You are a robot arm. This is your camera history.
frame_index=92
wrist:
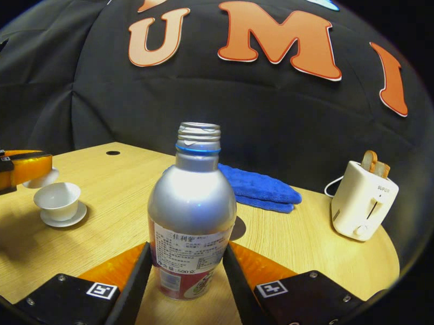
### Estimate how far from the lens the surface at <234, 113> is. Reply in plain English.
The surface at <234, 113> has a depth from the camera of 19.5 inches.

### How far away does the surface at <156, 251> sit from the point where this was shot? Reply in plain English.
The depth of the surface at <156, 251> is 3.9 inches.

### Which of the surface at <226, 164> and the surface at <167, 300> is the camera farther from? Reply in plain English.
Comparing the surface at <167, 300> and the surface at <226, 164>, the more distant object is the surface at <226, 164>.

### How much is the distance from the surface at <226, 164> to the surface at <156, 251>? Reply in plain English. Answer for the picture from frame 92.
Taking depth into account, the surface at <226, 164> and the surface at <156, 251> are 19.0 inches apart.

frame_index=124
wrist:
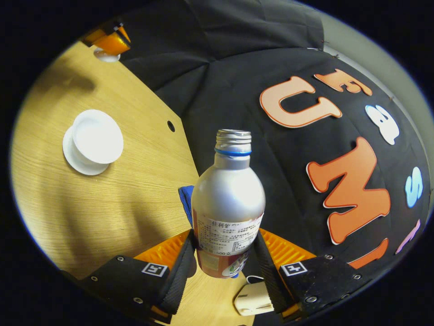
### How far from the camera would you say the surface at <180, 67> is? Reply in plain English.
The surface at <180, 67> lies at roughly 23.5 inches from the camera.

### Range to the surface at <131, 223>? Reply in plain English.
The camera is separated from the surface at <131, 223> by 8.1 inches.

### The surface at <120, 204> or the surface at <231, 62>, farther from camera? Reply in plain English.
Looking at the surface at <120, 204> and the surface at <231, 62>, the one further back is the surface at <231, 62>.

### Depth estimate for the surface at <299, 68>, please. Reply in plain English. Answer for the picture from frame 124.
The range from the camera to the surface at <299, 68> is 21.4 inches.

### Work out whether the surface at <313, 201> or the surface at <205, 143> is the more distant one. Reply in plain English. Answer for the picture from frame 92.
As for the surface at <313, 201> and the surface at <205, 143>, the farther away is the surface at <313, 201>.

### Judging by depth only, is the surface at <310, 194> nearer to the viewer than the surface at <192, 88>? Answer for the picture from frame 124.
yes

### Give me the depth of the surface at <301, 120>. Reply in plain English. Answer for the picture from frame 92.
The surface at <301, 120> has a depth from the camera of 17.2 inches.

